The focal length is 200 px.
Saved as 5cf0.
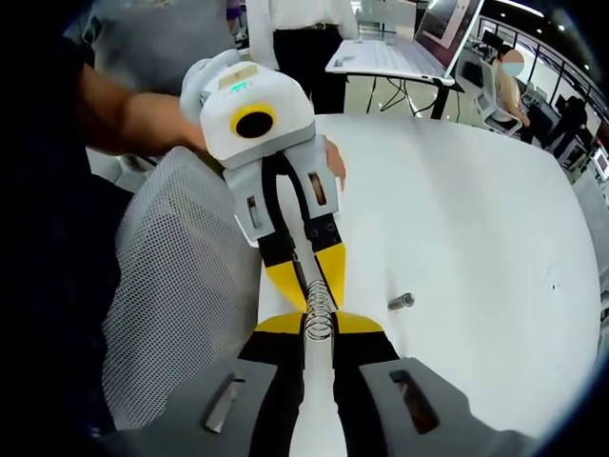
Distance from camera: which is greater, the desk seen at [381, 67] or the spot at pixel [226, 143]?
That would be the desk seen at [381, 67].
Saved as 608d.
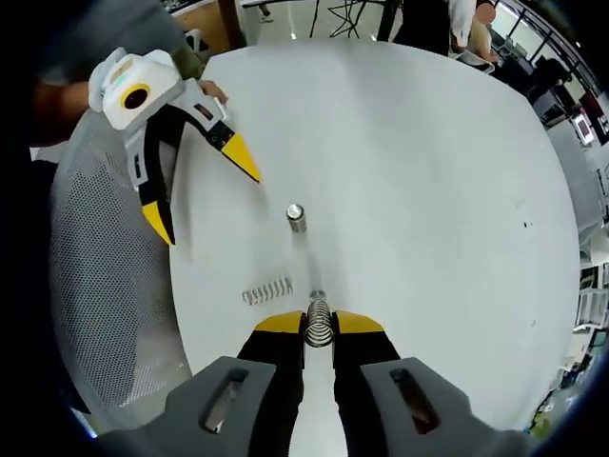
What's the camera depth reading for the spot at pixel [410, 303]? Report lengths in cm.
I'd estimate 19.6 centimetres.
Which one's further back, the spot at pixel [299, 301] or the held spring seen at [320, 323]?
It's the spot at pixel [299, 301].
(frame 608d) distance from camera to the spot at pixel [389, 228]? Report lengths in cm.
Somewhere near 21.5 centimetres.
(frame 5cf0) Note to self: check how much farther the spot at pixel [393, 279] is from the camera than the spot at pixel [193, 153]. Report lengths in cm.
4.6 centimetres more distance.
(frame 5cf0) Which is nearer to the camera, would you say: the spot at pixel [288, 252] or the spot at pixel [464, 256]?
The spot at pixel [288, 252], it seems.
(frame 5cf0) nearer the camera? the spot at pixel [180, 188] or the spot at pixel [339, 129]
Closer: the spot at pixel [180, 188]
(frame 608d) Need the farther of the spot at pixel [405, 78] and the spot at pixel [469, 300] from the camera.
My answer is the spot at pixel [405, 78].
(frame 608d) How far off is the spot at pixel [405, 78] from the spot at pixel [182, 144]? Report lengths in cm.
They're about 41.1 centimetres apart.
